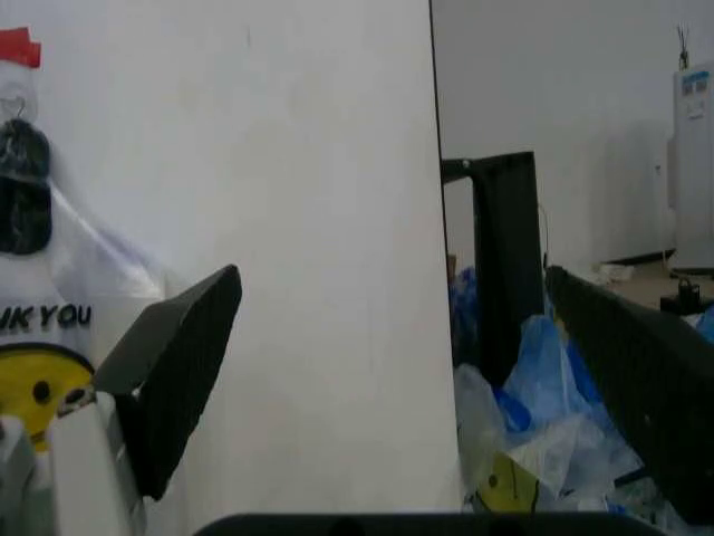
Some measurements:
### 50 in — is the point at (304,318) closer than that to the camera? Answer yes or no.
Yes.

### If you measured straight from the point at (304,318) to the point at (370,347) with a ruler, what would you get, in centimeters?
Roughly 9.8 cm.

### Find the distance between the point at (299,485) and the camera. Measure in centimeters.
Roughly 48.8 cm.

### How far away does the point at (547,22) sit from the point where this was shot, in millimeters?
Roughly 2557 mm.

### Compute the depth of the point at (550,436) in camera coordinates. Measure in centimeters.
Roughly 57.6 cm.

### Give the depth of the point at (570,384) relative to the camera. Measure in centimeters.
Roughly 65.1 cm.

